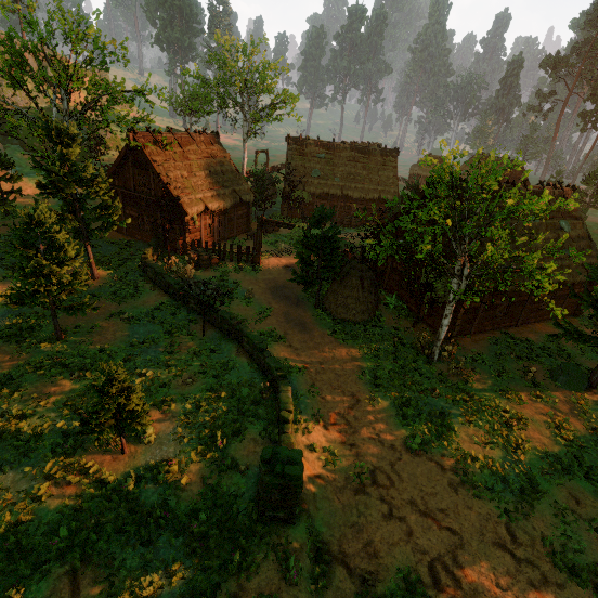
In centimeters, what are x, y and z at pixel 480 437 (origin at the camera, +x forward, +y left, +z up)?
(1369, -720, -544)

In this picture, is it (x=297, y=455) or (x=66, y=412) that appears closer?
(x=297, y=455)

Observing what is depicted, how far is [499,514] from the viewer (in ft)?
36.3

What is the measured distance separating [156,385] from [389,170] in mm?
33005

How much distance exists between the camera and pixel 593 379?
16062 millimetres

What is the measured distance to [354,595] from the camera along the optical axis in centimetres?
934

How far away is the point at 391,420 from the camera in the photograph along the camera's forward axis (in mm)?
14119

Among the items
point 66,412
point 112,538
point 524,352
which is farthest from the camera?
point 524,352

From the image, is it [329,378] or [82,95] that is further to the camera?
[82,95]

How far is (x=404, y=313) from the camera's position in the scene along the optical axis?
839 inches

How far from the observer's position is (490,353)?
60.8 feet

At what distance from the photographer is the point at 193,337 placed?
1763 cm

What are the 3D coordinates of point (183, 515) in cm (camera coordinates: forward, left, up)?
(1021, 327, -613)

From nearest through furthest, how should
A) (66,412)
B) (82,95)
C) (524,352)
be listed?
(66,412)
(524,352)
(82,95)

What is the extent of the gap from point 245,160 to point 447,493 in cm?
4237

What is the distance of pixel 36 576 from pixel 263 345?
971cm

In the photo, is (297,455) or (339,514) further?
(339,514)

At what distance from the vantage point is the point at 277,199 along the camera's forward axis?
4356 centimetres

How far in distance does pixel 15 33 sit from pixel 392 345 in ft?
87.4

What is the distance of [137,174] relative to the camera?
83.4ft

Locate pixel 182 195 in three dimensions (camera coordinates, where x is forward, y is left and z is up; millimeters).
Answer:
(24241, 8099, 7271)

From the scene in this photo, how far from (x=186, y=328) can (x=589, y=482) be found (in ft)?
58.2

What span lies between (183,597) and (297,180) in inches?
1282
